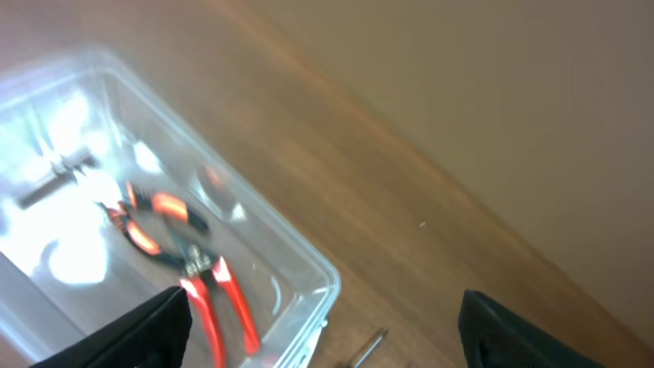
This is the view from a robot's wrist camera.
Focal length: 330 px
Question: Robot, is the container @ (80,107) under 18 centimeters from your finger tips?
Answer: no

